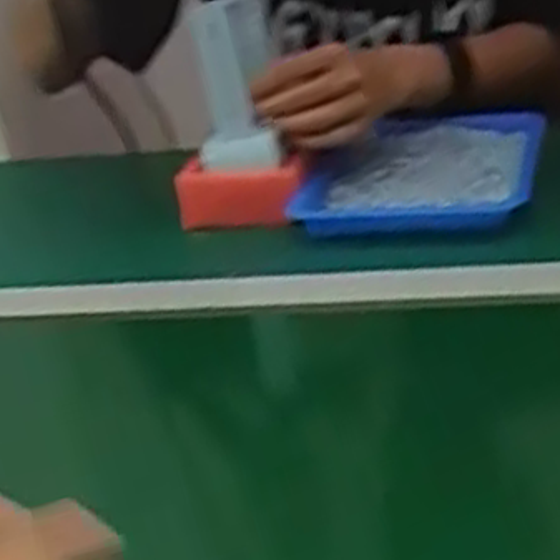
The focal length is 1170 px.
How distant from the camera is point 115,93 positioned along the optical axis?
1.17 m

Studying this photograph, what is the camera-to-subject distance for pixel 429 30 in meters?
1.03

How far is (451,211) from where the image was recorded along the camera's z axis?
2.657ft

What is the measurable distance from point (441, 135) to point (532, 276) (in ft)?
0.88

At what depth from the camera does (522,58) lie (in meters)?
1.04

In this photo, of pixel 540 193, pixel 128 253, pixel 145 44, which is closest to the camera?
pixel 540 193

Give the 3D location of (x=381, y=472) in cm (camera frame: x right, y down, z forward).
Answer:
(10.0, 19.0, 114.3)

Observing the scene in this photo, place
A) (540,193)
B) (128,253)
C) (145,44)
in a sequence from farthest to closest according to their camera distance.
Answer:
(145,44) > (128,253) > (540,193)

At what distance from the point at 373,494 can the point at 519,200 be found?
45.3 centimetres

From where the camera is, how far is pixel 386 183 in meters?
0.93

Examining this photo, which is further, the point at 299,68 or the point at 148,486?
the point at 148,486

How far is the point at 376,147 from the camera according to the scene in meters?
0.99

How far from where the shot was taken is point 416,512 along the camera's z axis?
1.18 metres

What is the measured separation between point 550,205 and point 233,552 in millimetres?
551

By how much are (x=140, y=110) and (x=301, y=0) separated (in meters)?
0.22

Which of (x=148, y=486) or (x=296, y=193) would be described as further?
(x=148, y=486)

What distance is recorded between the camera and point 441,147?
0.97 m

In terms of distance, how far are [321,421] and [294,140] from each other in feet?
1.02

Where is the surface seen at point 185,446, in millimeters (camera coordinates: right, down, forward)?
(-87, 156, 1104)

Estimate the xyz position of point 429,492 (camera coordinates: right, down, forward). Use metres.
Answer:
(0.151, 0.215, 1.164)

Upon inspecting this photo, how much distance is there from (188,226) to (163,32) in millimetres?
229

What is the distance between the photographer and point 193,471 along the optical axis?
3.690 feet
